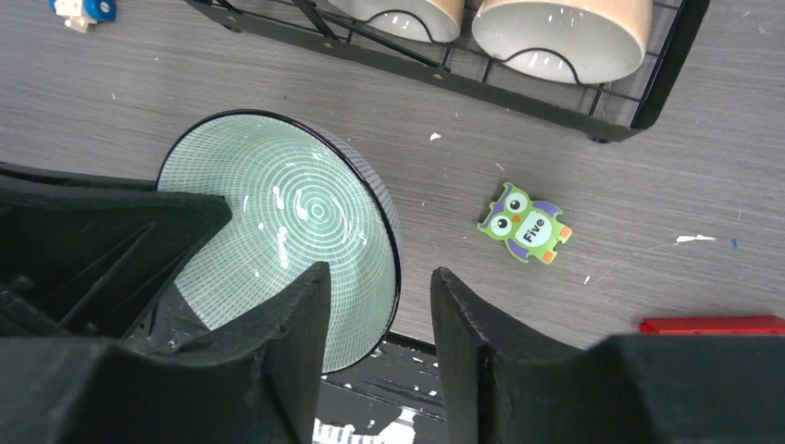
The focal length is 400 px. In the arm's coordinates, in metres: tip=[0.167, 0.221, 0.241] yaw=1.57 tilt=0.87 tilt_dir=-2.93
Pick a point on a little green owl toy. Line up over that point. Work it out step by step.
Little green owl toy: pixel (521, 224)
Spot straight below the gripper: (383, 273)
Gap right in the image ≈ 0.067 m
Gap up in the image ≈ 0.015 m
Image right, in the arm's axes = (cos(yaw), sin(yaw)) = (cos(1.57), sin(1.57)) = (0.001, 1.000)
Image up, in the arm's axes = (-sin(yaw), cos(yaw)) = (-1.000, 0.001)
Move = gap right · image right + gap up · image up = 0.067 · (0.001, 1.000) + 0.015 · (-1.000, 0.001) = (-0.015, 0.067) m
New position = tip + move = (0.167, 0.221) + (-0.015, 0.067) = (0.152, 0.288) m
Distance to move = √((-0.015)² + 0.067²) = 0.069 m
Lined up before the move (within 0.02 m)? 0.069 ≥ 0.02, so no
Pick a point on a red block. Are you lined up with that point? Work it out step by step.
Red block: pixel (745, 324)
Spot straight below the gripper: (383, 273)
Gap right in the image ≈ 0.234 m
Gap up in the image ≈ -0.062 m
Image right, in the arm's axes = (cos(yaw), sin(yaw)) = (cos(1.57), sin(1.57)) = (0.001, 1.000)
Image up, in the arm's axes = (-sin(yaw), cos(yaw)) = (-1.000, 0.001)
Move = gap right · image right + gap up · image up = 0.234 · (0.001, 1.000) + (-0.062) · (-1.000, 0.001) = (0.062, 0.234) m
New position = tip + move = (0.167, 0.221) + (0.062, 0.234) = (0.229, 0.455) m
Distance to move = √(0.062² + 0.234²) = 0.242 m
Lined up (within 0.02 m)? 0.242 ≥ 0.02, so no
